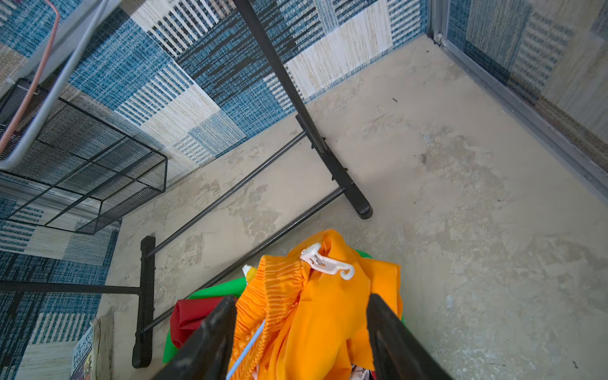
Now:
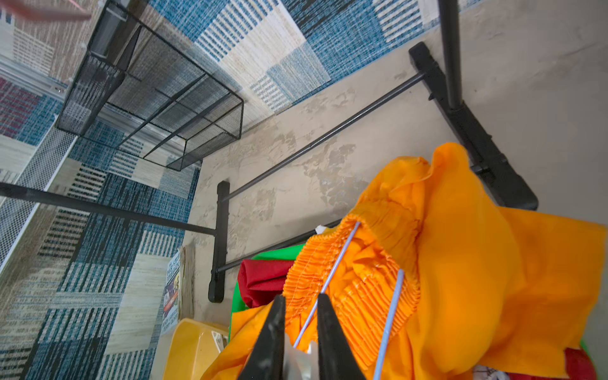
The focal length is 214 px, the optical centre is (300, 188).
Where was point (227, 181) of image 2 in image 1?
[152, 236]
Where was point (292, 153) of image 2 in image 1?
[216, 198]
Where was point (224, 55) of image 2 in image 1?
[145, 120]
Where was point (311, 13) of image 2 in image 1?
[222, 90]
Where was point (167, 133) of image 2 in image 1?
[77, 196]
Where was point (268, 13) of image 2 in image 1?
[185, 90]
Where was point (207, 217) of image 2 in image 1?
[129, 279]
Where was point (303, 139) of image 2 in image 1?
[226, 185]
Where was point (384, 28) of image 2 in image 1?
[279, 101]
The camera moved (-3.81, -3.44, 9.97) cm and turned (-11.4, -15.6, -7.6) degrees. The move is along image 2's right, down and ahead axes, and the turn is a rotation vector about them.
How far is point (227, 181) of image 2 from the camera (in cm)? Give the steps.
Match in image 1: (152, 236)
Lens distortion: small
With the camera's turn undone = (152, 236) rotated by (11.4, 15.6, 7.6) degrees = (226, 176)
Disparity in y = 176 - 181 = -5 px, too small to triangulate
Depth ≈ 68.2 cm
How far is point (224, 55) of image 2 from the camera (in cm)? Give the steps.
Match in image 1: (145, 120)
Lens distortion: small, but non-square pixels can throw off triangulation
Depth ≈ 51.3 cm
